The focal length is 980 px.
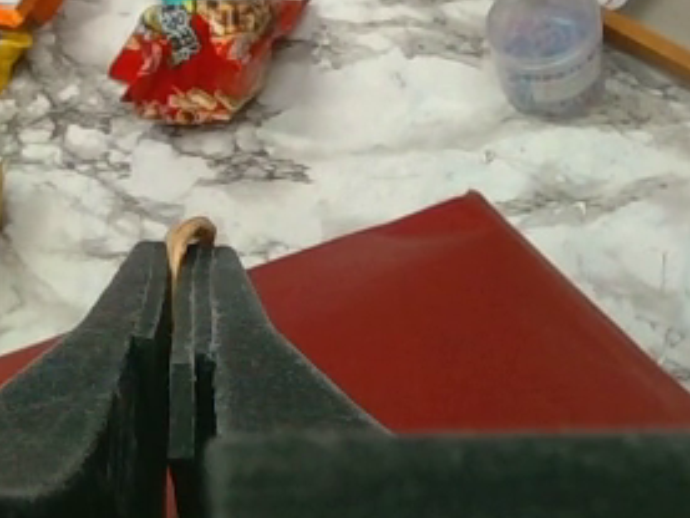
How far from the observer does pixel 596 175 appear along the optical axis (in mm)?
532

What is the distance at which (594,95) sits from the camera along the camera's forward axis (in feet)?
1.789

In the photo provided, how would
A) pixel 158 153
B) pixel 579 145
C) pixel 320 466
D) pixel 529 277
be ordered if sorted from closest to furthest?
pixel 320 466
pixel 529 277
pixel 579 145
pixel 158 153

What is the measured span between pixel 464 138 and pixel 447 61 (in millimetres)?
57

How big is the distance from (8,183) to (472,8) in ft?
1.056

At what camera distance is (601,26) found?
50.9 centimetres

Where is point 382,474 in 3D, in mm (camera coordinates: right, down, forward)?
(1, 7, 36)

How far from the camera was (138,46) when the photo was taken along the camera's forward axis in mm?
615

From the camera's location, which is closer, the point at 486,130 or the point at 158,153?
the point at 486,130

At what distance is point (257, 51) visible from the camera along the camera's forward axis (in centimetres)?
55.9

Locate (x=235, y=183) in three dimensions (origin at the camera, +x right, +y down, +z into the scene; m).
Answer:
(-0.066, -0.046, 0.588)

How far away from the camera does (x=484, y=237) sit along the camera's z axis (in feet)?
1.275

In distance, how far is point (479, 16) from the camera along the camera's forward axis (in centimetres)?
59.7

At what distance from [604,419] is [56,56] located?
49.2 cm

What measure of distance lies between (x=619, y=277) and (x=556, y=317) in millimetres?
156

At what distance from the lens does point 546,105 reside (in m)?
0.540

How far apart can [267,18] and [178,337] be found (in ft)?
1.632

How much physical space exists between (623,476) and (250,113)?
585mm

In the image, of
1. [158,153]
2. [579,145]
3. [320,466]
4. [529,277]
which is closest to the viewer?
[320,466]

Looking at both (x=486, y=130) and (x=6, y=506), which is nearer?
(x=6, y=506)

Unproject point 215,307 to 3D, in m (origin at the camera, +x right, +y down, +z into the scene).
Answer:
(-0.015, 0.005, 0.113)

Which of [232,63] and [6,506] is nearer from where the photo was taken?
[6,506]

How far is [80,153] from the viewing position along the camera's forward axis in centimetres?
63.2
